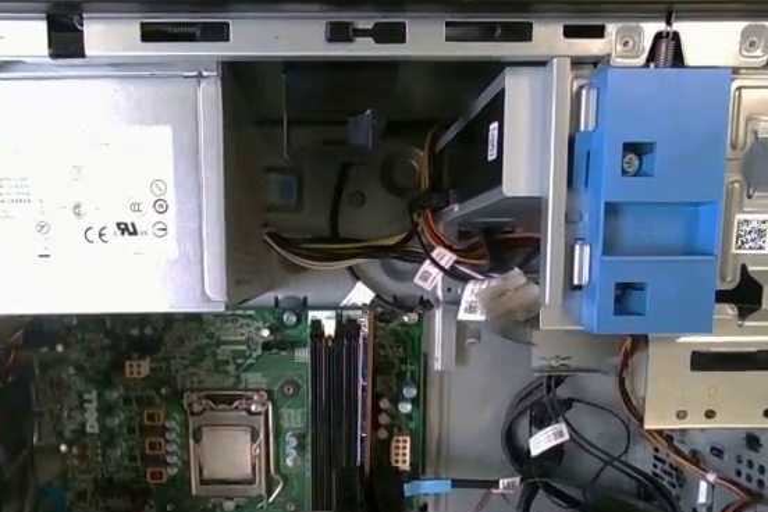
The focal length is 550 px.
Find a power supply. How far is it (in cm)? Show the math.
Location: (43, 194)
Edge pixels: (70, 73), (72, 311)
Size in the image = √((72 - 70)² + (311 - 73)²) = 238 px
Physical size ≈ 7.7 cm
Depth = focal length · physical size / size in the image = 550 · 7.7 / 238 = 17.8 cm
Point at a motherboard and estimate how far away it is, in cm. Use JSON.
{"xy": [99, 404], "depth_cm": 33.6}
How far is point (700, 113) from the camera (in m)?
0.167
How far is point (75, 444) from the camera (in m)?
0.340
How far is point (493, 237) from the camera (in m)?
0.313
